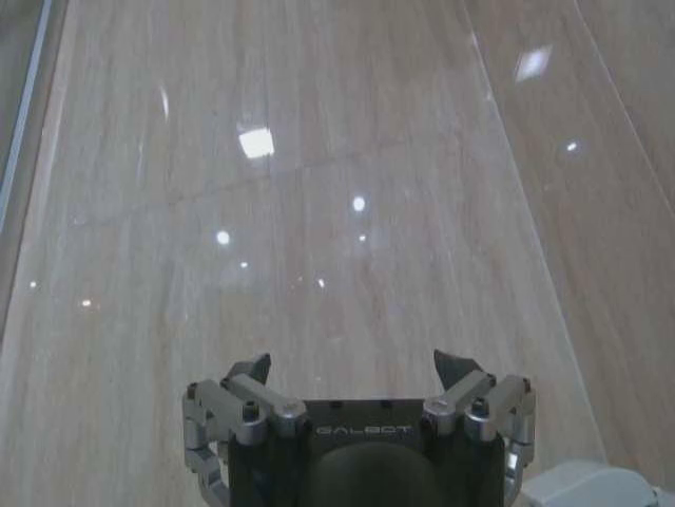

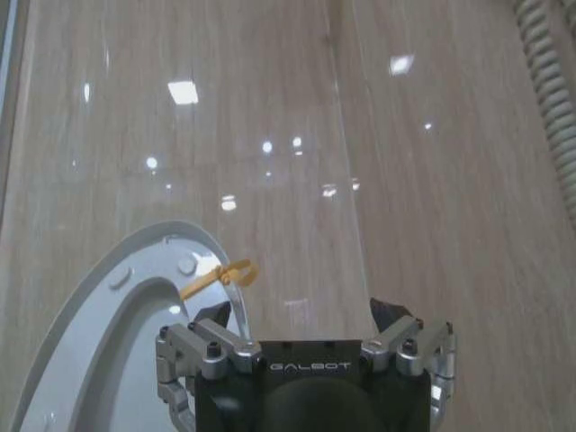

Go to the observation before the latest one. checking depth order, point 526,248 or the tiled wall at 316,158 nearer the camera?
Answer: point 526,248
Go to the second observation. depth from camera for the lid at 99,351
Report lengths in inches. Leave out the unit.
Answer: 20.0
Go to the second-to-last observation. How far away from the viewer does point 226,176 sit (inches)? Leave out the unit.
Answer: 26.6
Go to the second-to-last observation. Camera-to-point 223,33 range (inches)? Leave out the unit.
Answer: 32.5
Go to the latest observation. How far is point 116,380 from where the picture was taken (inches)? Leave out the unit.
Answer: 20.9
